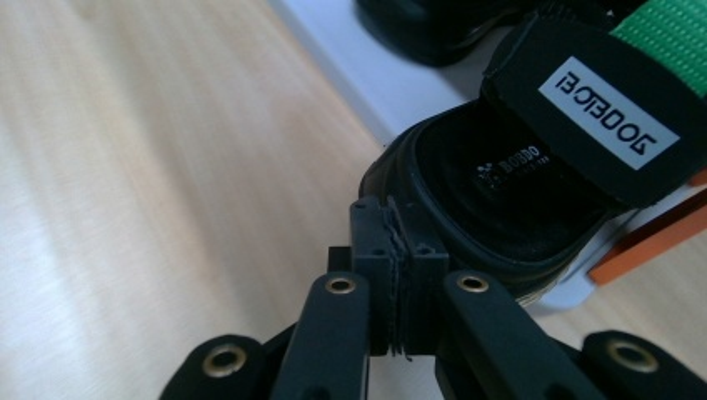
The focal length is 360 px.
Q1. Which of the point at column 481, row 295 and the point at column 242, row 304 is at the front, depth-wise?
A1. the point at column 481, row 295

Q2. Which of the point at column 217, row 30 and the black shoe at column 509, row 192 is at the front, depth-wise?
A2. the black shoe at column 509, row 192

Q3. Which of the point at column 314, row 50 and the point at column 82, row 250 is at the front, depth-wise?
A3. the point at column 82, row 250

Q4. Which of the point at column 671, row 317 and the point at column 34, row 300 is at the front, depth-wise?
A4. the point at column 34, row 300

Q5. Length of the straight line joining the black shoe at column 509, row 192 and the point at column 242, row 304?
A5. 0.095 metres

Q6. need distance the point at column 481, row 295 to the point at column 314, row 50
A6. 0.162 metres

